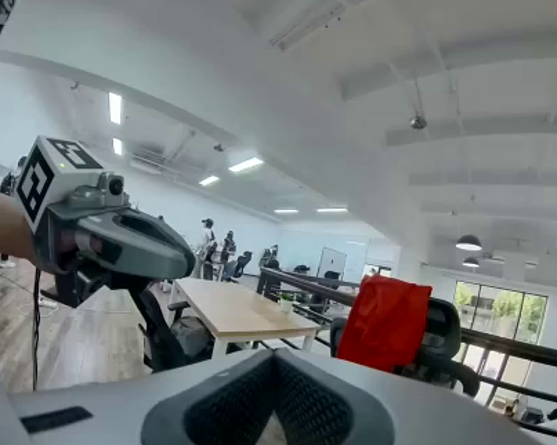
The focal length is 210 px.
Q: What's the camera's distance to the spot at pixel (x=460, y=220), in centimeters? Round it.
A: The spot at pixel (x=460, y=220) sits about 446 cm away.
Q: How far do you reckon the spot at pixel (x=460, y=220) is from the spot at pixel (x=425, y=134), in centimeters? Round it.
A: Estimated: 311 cm.
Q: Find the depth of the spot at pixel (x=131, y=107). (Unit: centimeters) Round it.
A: Looks like 359 cm.
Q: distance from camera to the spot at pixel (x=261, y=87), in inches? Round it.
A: Somewhere near 84 in.
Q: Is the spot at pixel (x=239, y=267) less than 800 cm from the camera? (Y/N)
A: Y.
